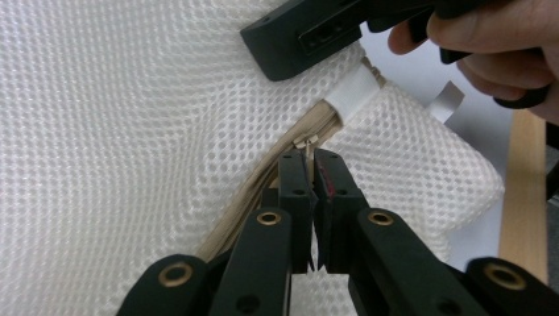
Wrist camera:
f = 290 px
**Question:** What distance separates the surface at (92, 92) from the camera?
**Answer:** 149 mm from the camera.

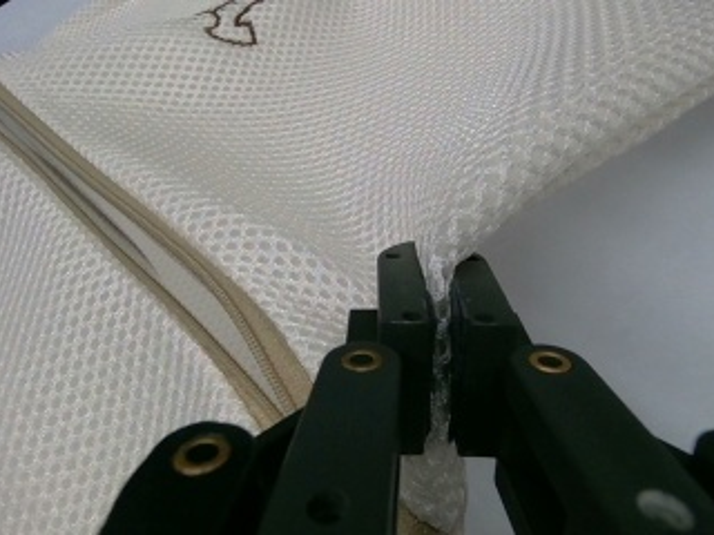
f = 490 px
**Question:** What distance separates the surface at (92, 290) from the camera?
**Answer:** 139 mm from the camera.

